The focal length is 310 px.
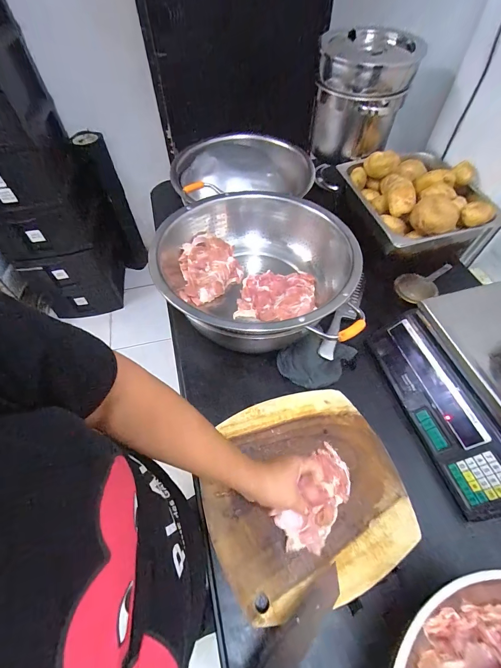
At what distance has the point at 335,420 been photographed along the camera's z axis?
53.0 centimetres

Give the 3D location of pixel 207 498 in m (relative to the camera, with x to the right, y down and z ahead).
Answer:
(-0.065, 0.246, 0.459)

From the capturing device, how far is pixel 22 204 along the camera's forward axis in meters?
1.075

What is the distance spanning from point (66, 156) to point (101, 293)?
589mm

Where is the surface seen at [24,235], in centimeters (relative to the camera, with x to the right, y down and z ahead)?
(-86.7, -37.6, 117.2)

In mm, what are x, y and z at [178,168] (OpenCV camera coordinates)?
(-197, -450, 832)

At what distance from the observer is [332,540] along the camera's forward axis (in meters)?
0.434

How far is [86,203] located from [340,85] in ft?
3.201

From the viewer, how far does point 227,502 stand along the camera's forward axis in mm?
457

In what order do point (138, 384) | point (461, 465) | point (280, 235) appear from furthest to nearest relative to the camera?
1. point (280, 235)
2. point (461, 465)
3. point (138, 384)

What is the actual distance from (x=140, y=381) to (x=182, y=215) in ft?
1.422

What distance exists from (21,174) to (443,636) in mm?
1516

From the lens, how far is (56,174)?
3.610ft

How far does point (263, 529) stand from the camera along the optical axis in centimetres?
44.1

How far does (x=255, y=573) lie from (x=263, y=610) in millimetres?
39

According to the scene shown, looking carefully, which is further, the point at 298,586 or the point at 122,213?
the point at 122,213

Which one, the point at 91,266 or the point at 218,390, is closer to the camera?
the point at 218,390

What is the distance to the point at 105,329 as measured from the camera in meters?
1.608

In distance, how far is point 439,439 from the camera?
1.641 ft

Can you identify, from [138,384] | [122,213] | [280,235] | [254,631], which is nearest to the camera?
[138,384]

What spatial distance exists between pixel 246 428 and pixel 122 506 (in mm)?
343

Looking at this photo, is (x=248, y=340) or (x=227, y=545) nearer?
(x=227, y=545)

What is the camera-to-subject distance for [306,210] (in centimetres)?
65.2
